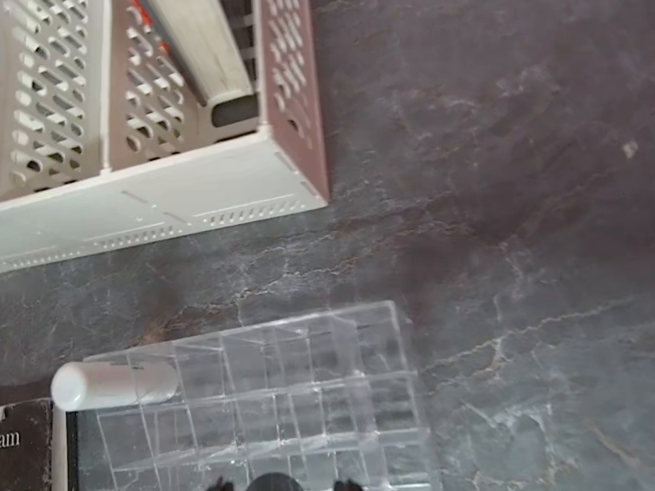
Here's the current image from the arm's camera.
The surface at (524, 256) further away than the surface at (197, 250)? Return a boolean.
Answer: False
Estimate how far from the lens the surface at (580, 249) is. No need to be exact.
Answer: ~236 millimetres
Between the surface at (113, 71) and the surface at (342, 228), what's closest to the camera?
Answer: The surface at (113, 71)
camera to the surface at (45, 282) distance pls
No need to be exact.
Answer: ~319 millimetres
Less than 600 millimetres between the lens and the surface at (346, 307)? Return a boolean.
Answer: True
How far apart are the surface at (346, 307) and the surface at (580, 249) in real space, point to point? No need to be exact.
Answer: ~113 millimetres
What is the direct line distance between the surface at (342, 228) and the surface at (197, 250)? No need to be exact.
Answer: ~92 millimetres
